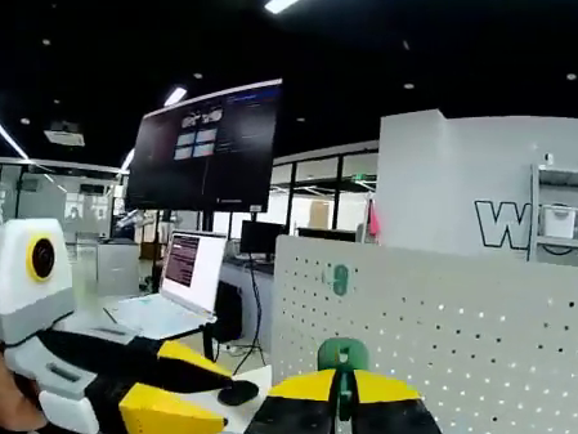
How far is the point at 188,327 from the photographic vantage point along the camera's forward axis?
2.127ft

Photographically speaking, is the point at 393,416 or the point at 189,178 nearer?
the point at 393,416

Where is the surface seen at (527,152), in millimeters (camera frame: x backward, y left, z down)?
(-1857, -2264, -720)

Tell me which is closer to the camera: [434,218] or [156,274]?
[434,218]

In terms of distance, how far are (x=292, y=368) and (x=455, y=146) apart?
112.36 inches

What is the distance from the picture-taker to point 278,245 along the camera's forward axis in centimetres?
50.9

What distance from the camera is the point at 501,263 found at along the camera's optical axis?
21.6cm

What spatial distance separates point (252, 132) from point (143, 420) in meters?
0.658

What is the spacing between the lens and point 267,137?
0.646 meters

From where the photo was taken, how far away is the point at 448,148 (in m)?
2.497

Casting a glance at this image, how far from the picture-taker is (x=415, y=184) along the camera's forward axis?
269.4 centimetres

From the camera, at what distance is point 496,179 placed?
210.6 centimetres

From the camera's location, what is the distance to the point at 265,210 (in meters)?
0.642

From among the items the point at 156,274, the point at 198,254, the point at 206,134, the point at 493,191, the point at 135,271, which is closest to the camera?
the point at 206,134

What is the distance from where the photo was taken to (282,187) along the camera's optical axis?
16.754ft

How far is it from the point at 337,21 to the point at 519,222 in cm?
246.4

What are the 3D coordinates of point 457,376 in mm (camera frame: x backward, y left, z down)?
(-230, -189, 185)

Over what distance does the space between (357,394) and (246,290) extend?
2.585 m

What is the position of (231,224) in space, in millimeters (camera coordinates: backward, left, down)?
(-5187, 1122, 134)

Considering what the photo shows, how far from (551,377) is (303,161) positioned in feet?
15.928

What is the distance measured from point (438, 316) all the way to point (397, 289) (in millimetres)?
64

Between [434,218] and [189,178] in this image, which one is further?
[434,218]

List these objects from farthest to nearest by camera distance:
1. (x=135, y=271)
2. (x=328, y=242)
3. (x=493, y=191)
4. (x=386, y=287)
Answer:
(x=135, y=271)
(x=493, y=191)
(x=328, y=242)
(x=386, y=287)
